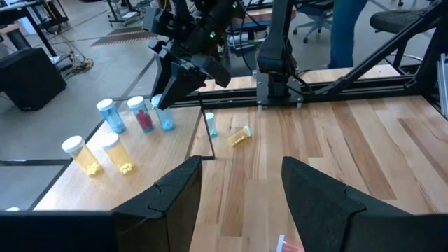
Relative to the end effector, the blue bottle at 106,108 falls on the left.
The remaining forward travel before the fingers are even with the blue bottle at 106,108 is 26.9 cm.
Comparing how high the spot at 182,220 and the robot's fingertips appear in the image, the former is lower.
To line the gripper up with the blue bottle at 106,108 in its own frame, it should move 21.0 cm left and 4.2 cm down.
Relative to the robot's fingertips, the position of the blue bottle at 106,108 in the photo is higher.
